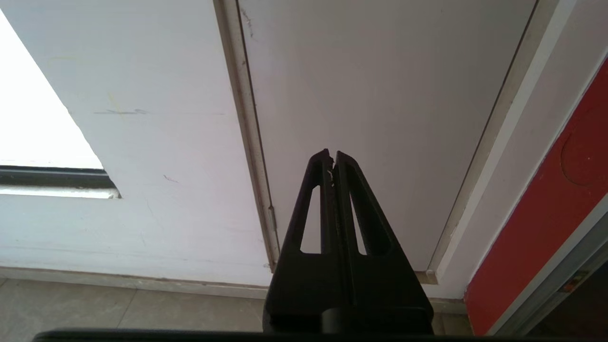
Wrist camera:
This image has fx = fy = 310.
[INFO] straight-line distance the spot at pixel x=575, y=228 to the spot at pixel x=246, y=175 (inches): 27.3
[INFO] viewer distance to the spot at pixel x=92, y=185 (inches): 37.3
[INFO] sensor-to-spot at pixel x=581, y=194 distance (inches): 22.3
